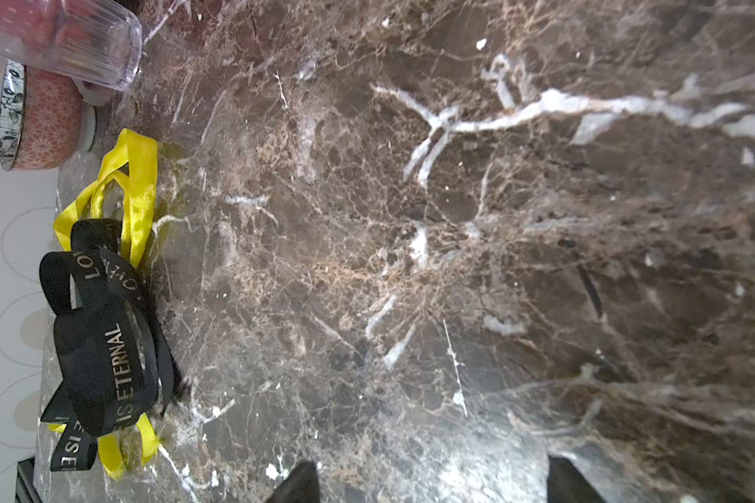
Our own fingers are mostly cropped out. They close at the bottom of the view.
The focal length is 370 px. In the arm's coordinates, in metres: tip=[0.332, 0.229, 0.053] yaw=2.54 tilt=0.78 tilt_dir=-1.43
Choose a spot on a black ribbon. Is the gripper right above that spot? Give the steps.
Black ribbon: pixel (104, 343)
Spot straight below the gripper: (500, 432)
Error right in the picture ≈ -0.337 m
Error up in the picture ≈ 0.011 m
Picture right, in the arm's axes = (cos(yaw), sin(yaw)) = (cos(2.54), sin(2.54)) = (-0.824, 0.566)
Picture up, in the arm's axes = (-sin(yaw), cos(yaw)) = (-0.566, -0.824)
Move = error right · picture right + error up · picture up = -0.337 · (-0.824, 0.566) + 0.011 · (-0.566, -0.824) = (0.271, -0.200) m
Target = tip + move = (0.332, 0.229) + (0.271, -0.200) = (0.603, 0.029) m
Distance to move = √(0.271² + (-0.200)²) = 0.337 m
Lined up (within 0.02 m)? 0.337 ≥ 0.02, so no
